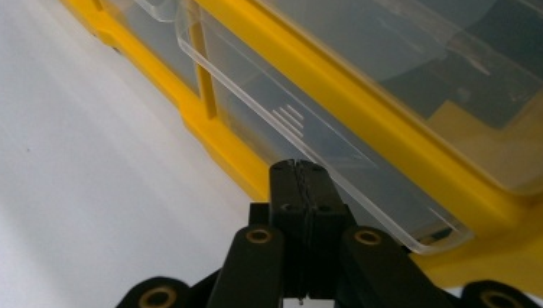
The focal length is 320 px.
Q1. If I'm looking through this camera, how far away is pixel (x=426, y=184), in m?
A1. 0.080 m or so.

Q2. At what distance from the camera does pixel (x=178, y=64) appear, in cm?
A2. Somewhere near 19.0 cm.

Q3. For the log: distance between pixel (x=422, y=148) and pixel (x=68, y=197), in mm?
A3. They're about 193 mm apart.

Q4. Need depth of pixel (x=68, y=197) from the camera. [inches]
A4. Approximately 7.2 in.

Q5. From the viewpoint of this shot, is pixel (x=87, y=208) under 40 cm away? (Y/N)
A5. Y

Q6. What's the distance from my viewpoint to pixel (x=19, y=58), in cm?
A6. Roughly 22.8 cm.

